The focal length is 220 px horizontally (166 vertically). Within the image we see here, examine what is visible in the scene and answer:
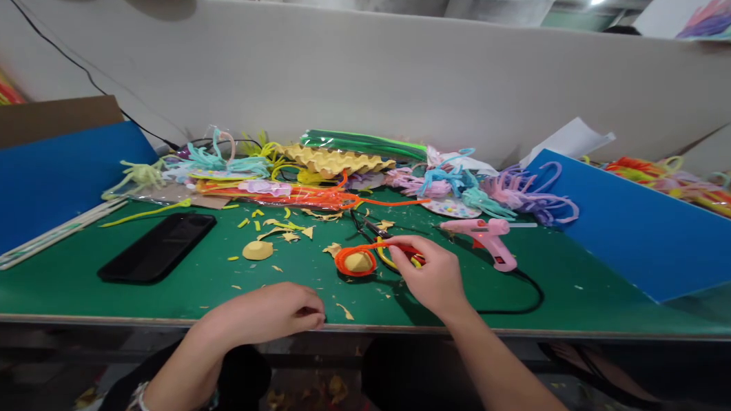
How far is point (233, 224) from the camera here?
0.365m

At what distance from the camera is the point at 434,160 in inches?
23.09

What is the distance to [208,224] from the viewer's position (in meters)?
0.347

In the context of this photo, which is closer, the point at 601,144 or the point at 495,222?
the point at 495,222

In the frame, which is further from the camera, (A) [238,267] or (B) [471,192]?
(B) [471,192]

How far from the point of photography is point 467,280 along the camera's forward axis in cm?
34.3

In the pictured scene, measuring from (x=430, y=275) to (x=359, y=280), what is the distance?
0.115m

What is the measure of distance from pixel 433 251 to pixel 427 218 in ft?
0.814

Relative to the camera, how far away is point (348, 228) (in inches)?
15.87

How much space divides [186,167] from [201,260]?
34.7 centimetres

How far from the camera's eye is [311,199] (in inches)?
16.80

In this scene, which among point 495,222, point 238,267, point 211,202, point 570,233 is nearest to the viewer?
point 238,267

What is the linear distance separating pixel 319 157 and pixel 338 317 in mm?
418

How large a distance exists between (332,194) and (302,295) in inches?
10.24

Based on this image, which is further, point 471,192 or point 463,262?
point 471,192

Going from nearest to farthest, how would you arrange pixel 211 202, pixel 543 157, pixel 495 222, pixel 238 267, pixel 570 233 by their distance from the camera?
pixel 238 267 < pixel 495 222 < pixel 211 202 < pixel 570 233 < pixel 543 157

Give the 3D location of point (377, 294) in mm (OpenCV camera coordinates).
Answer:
(15, 158, 286)

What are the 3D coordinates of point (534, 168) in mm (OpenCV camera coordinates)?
(415, -119, 616)

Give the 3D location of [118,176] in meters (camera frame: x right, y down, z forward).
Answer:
(-0.512, -0.083, 0.397)

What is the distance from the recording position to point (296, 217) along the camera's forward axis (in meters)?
0.410

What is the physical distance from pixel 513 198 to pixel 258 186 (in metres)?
0.536

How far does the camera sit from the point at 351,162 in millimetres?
506

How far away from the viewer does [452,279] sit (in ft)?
0.741
